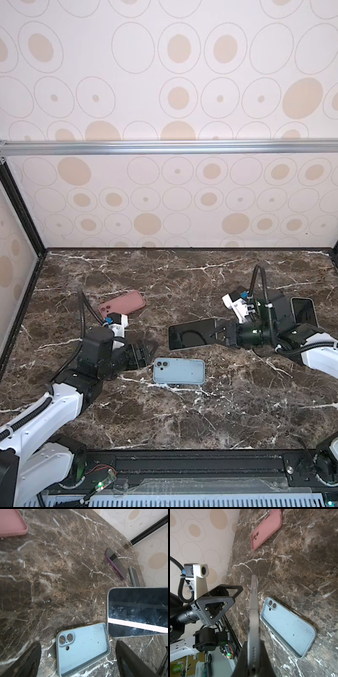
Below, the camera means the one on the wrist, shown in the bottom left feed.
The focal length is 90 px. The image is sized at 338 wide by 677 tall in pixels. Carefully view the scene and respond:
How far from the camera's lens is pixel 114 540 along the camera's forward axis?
51.2 cm

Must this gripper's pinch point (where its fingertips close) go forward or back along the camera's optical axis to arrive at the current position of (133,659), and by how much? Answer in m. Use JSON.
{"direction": "back", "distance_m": 0.023}

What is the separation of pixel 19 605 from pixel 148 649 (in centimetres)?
51.4

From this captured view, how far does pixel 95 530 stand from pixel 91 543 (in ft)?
0.300

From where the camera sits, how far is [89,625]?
233mm

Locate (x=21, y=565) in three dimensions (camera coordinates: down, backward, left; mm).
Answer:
(-49, -170, 117)

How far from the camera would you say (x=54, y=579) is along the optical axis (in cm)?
20.7

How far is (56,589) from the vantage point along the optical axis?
20.3cm

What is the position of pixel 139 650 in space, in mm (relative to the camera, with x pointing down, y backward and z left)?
(204, -371, -210)

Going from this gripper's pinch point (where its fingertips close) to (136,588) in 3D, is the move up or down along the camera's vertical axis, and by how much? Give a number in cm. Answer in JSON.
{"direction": "up", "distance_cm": 5.7}

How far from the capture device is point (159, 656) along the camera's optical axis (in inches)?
18.74

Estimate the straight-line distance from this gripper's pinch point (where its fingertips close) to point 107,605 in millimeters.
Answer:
71

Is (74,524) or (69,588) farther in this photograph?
(74,524)

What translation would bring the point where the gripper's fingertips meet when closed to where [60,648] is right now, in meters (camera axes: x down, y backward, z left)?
(0.046, -0.080, 0.039)

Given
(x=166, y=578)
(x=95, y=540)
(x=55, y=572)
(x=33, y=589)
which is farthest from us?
(x=166, y=578)

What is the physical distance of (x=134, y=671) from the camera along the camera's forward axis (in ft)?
0.220

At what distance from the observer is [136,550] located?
76.6 cm

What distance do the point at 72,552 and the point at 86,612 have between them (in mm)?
162

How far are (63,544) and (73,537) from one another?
54 mm

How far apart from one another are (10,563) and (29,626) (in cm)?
10.7

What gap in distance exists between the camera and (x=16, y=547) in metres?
0.172

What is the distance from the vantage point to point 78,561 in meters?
0.275

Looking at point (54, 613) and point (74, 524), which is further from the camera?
point (74, 524)

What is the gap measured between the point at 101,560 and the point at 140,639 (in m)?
0.336

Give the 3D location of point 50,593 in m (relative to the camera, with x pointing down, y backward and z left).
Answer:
(0.001, -0.193, 0.070)

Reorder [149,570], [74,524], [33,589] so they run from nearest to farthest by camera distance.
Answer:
[33,589] → [74,524] → [149,570]
